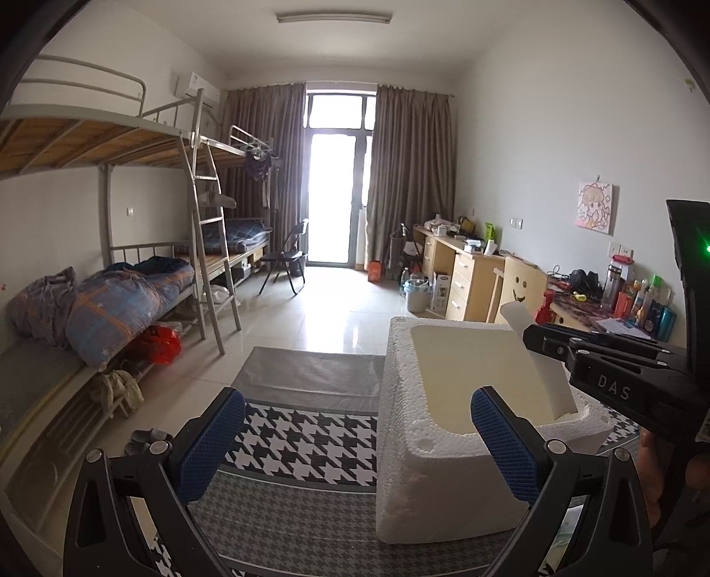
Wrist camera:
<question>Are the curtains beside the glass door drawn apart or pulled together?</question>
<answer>Drawn apart</answer>
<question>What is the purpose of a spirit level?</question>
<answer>A spirit level is used to check whether a surface is perfectly horizontal or vertical.</answer>
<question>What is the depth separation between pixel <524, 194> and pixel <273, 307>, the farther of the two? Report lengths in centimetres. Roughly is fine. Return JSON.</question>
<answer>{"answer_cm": 70}</answer>
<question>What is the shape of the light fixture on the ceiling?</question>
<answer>Long and narrow</answer>
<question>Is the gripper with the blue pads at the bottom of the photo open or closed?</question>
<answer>Open</answer>
